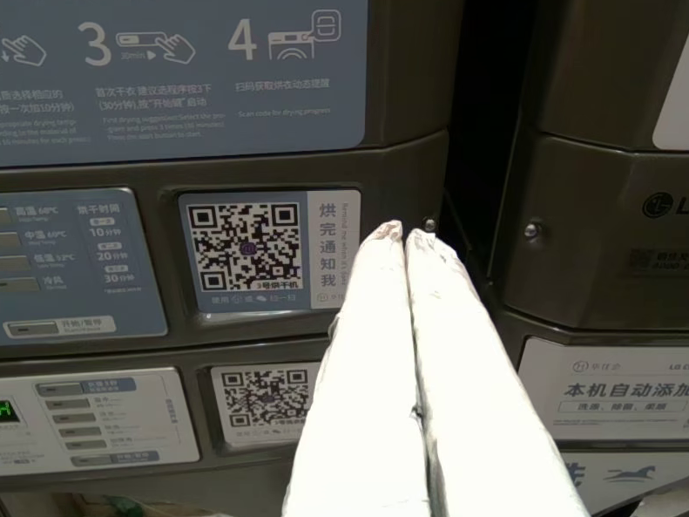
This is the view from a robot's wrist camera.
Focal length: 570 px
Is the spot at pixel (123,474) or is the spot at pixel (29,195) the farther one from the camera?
spot at pixel (123,474)
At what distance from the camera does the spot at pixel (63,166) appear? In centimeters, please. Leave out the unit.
29.0
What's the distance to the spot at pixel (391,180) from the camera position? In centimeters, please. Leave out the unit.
32.2
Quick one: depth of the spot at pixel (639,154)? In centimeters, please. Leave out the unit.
30.9
